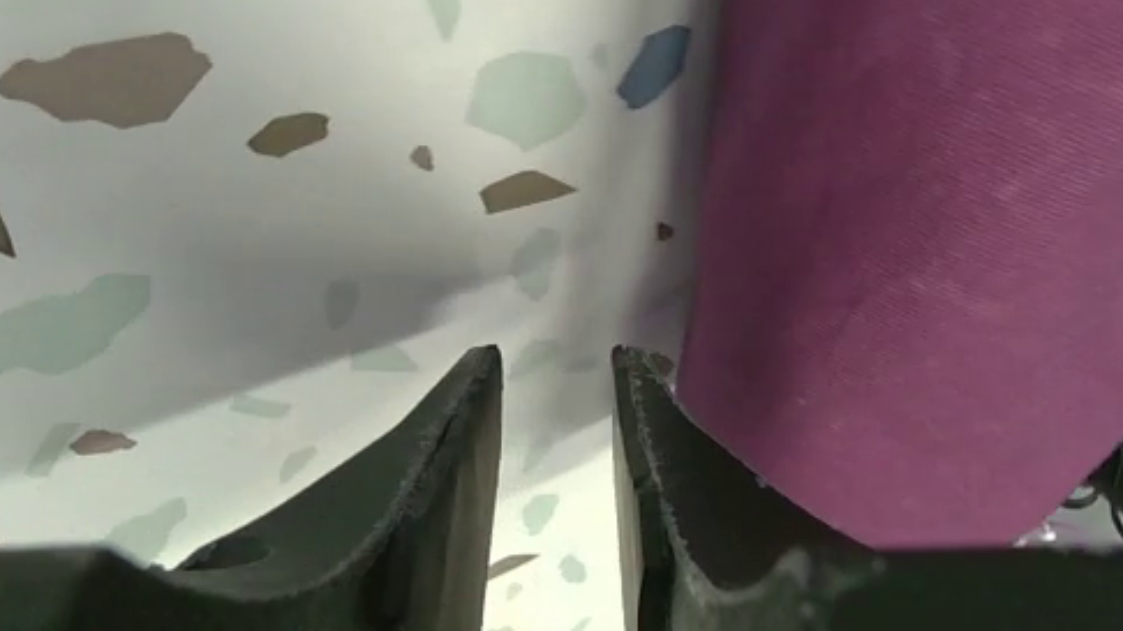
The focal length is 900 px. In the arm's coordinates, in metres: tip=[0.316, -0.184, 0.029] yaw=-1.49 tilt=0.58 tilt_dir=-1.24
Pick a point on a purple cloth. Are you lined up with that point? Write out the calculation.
Purple cloth: pixel (1022, 119)
Spot straight below the gripper: (503, 285)
Gap right in the image ≈ 0.050 m
Gap up in the image ≈ 0.049 m
Image right, in the arm's axes = (cos(yaw), sin(yaw)) = (cos(-1.49), sin(-1.49)) = (0.081, -0.997)
Image up, in the arm's axes = (-sin(yaw), cos(yaw)) = (0.997, 0.081)
Move = gap right × image right + gap up × image up = 0.050 × (0.081, -0.997) + 0.049 × (0.997, 0.081) = (0.053, -0.046) m
Goal = tip + move = (0.316, -0.184) + (0.053, -0.046) = (0.369, -0.230) m
Length of the move = √(0.053² + (-0.046)²) = 0.070 m
Lined up (within 0.02 m)? 0.070 ≥ 0.02, so no
